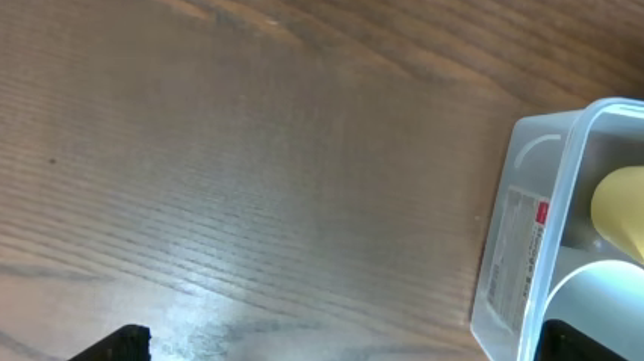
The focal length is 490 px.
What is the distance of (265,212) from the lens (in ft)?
1.093

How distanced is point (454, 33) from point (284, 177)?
14.9 cm

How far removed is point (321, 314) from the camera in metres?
0.347

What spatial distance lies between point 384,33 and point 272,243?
0.524ft

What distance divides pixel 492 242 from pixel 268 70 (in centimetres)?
19.3

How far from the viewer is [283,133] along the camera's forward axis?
1.073 feet

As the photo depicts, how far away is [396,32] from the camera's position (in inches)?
12.76

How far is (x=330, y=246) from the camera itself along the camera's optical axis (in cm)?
34.0

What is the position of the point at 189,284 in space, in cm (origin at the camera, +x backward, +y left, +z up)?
(-33.6, 9.0, -7.1)

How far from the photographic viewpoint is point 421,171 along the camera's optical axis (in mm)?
339

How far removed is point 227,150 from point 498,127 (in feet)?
0.611

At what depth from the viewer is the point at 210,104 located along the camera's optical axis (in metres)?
0.320

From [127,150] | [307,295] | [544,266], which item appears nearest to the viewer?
[544,266]

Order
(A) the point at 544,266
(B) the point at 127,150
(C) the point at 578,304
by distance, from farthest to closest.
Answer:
(B) the point at 127,150 → (C) the point at 578,304 → (A) the point at 544,266

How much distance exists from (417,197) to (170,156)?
16.9 centimetres

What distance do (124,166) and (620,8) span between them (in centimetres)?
35.5

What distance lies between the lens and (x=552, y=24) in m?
0.332

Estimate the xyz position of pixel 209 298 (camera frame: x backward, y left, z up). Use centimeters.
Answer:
(-33.8, 7.7, -8.0)

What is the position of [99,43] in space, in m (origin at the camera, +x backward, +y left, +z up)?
(-0.309, 0.140, 0.087)

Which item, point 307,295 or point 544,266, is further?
point 307,295

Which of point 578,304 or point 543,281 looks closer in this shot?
point 543,281

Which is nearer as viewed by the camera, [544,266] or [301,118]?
[544,266]

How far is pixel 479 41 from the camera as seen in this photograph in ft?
1.081
